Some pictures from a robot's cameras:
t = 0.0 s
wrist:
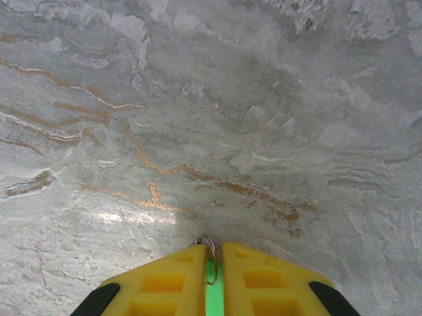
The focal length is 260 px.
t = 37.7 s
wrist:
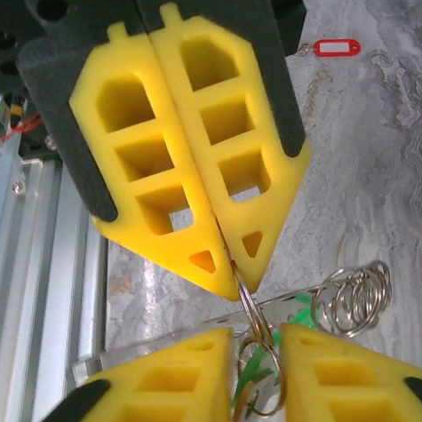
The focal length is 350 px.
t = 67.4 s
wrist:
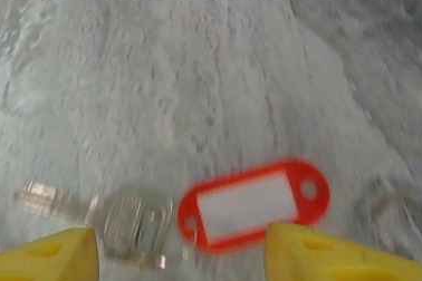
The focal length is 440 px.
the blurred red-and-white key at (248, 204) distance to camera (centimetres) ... 13.9
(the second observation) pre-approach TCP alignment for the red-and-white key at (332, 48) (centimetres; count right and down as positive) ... 8.3, -7.2
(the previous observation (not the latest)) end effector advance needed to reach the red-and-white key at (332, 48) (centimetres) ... 33.0
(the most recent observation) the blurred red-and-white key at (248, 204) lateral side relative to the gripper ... right
